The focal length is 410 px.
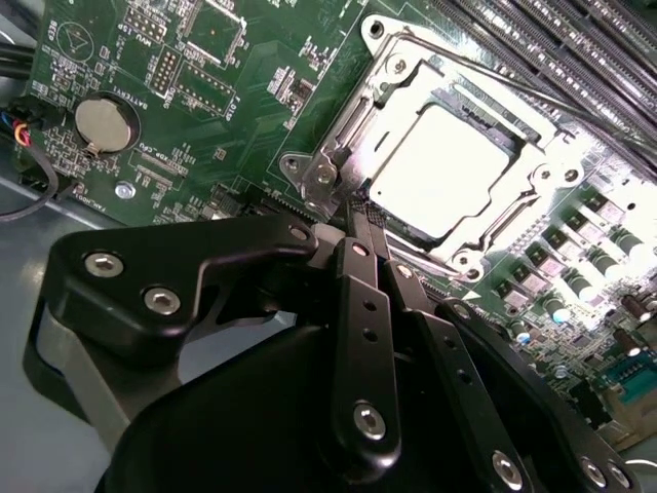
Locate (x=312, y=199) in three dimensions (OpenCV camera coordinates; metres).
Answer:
(-0.006, -0.018, 0.162)

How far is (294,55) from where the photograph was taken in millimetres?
139

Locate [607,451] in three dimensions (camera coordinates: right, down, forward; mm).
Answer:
(58, 43, 83)

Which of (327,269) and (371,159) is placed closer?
(327,269)

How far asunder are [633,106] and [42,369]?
0.19 m

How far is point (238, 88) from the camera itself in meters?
0.14

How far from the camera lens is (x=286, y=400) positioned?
7.0 centimetres

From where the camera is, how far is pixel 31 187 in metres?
0.16

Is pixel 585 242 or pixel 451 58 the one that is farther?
pixel 585 242

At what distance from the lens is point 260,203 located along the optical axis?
162 mm

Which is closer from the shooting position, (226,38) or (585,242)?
(226,38)

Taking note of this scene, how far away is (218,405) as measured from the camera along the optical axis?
64mm

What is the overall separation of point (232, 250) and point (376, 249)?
0.175ft

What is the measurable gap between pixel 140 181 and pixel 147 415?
0.418ft

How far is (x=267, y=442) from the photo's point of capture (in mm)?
62

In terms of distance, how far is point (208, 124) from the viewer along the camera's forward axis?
0.15 m

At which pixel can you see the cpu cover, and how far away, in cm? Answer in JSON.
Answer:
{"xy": [534, 189], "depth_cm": 15.6}

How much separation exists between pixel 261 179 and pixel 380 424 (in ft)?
0.39
